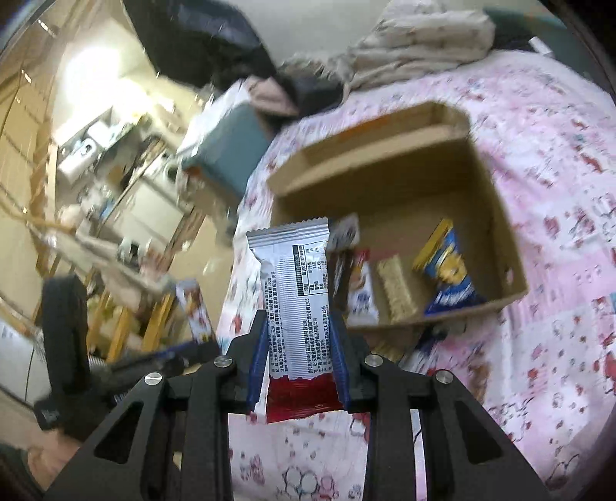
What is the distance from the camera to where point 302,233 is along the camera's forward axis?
0.379ft

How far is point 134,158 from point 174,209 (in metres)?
0.998

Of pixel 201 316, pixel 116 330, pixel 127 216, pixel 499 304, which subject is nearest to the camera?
pixel 499 304

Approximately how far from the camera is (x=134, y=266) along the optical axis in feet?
6.470

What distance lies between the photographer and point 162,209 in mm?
2442

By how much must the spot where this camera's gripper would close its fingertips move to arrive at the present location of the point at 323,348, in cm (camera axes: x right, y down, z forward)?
(1.1, 0.8, -2.2)

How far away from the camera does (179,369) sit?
0.485 ft

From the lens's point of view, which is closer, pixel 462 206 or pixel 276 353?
pixel 276 353

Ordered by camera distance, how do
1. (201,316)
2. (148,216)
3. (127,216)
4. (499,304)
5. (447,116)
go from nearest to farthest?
(499,304) → (201,316) → (447,116) → (127,216) → (148,216)

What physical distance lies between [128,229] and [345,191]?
2541 mm

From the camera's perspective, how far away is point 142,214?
2.198 meters

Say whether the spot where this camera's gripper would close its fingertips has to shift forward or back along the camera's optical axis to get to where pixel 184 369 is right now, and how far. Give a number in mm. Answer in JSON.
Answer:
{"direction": "forward", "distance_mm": 27}

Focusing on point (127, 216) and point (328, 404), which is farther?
point (127, 216)

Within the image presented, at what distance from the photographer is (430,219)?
29.1cm

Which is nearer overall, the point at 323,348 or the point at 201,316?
the point at 323,348

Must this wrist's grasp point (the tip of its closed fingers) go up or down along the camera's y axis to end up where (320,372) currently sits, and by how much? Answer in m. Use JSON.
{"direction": "down", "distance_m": 0.019}

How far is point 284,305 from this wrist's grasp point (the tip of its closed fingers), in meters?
0.022

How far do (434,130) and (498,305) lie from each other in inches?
10.52

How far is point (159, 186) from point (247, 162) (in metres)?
2.276

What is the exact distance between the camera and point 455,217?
10.60 inches

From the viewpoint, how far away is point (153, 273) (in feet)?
6.616

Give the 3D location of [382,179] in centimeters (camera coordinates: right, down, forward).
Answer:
(10.8, -10.0, 28.3)

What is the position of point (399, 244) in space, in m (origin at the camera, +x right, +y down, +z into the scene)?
(0.140, -0.017, 0.307)

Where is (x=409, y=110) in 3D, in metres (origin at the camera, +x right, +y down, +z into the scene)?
(0.199, -0.262, 0.332)

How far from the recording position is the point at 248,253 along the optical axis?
0.544 meters

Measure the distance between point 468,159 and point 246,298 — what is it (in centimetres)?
43.9

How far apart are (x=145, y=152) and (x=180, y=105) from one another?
0.919m
